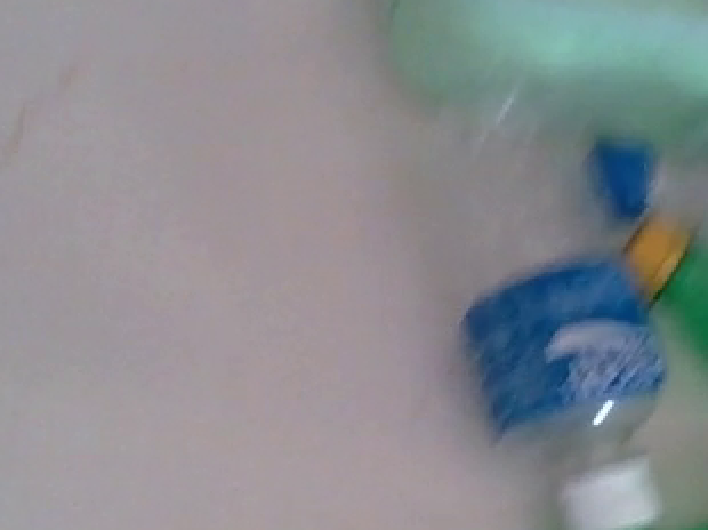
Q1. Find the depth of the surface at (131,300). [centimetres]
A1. Maybe 34.0 cm.

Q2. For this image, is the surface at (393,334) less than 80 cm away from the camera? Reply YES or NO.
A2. YES

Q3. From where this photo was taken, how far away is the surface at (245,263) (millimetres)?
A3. Its depth is about 350 mm.

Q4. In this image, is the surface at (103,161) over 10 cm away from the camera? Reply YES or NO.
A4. YES

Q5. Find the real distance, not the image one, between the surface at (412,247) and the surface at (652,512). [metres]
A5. Approximately 0.138 m.

